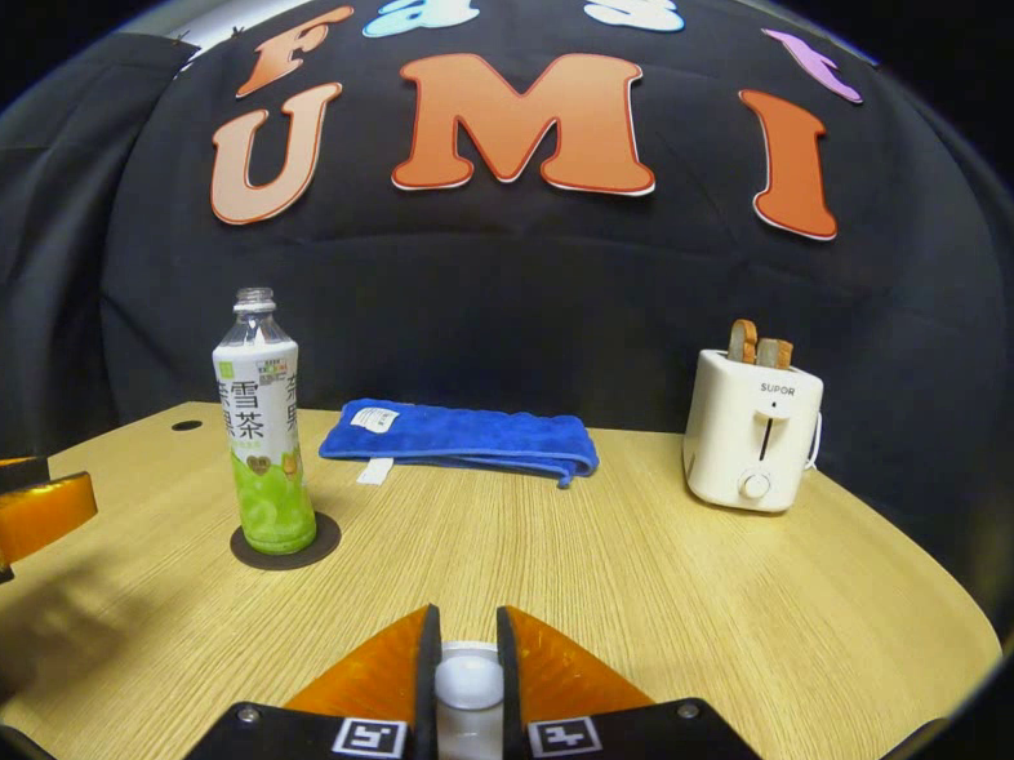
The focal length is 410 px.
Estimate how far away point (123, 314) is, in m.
0.682
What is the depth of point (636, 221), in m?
0.464
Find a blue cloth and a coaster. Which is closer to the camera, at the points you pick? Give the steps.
Blue cloth: pixel (467, 438), depth ≈ 50.2 cm
Coaster: pixel (324, 545), depth ≈ 30.1 cm
Depths: 30.1 < 50.2
Closer to the camera: coaster
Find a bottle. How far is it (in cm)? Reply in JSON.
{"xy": [256, 358], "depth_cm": 22.8}
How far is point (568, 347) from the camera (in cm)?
57.1
